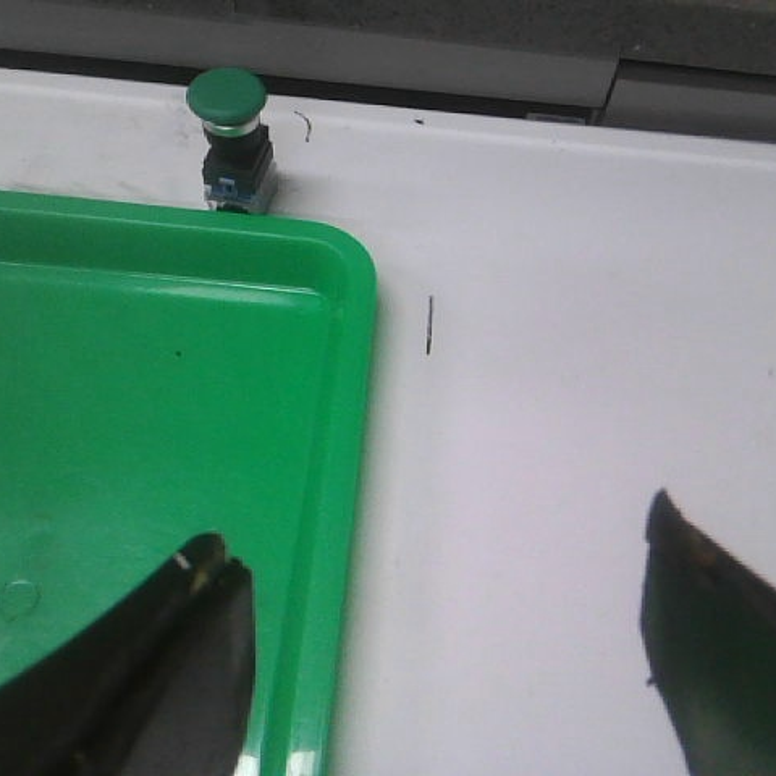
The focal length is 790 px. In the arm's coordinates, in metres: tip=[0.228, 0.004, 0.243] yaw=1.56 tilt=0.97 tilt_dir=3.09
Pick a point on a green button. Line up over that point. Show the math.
Green button: at (225, 96)
Spot straight below the gripper: below the picture
Offset right in the picture ≈ -0.092 m
Offset up in the picture ≈ 0.288 m
Picture right, in the arm's axes = (cos(yaw), sin(yaw)) = (cos(1.56), sin(1.56)) = (0.011, 1.000)
Picture up, in the arm's axes = (-sin(yaw), cos(yaw)) = (-1.000, 0.011)
Move = offset right × picture right + offset up × picture up = -0.092 × (0.011, 1.000) + 0.288 × (-1.000, 0.011) = (-0.289, -0.089) m
Goal = tip + move = (0.228, 0.004) + (-0.289, -0.089) = (-0.061, -0.085) m
Length of the move = √((-0.289)² + (-0.089)²) = 0.302 m
Lined up before moving (within 0.02 m)? 0.302 ≥ 0.02, so no
